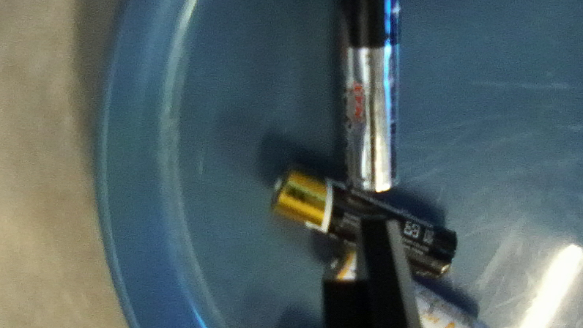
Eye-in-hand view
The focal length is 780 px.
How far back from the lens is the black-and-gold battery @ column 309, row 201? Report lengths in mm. 192 mm
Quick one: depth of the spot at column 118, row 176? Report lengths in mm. 182 mm
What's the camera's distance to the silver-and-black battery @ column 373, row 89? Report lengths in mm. 188 mm
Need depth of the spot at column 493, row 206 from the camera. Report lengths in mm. 206 mm
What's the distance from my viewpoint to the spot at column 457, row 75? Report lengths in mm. 195 mm
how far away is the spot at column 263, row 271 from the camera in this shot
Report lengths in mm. 212 mm
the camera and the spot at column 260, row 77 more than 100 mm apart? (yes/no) yes
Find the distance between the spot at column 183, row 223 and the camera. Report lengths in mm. 205 mm
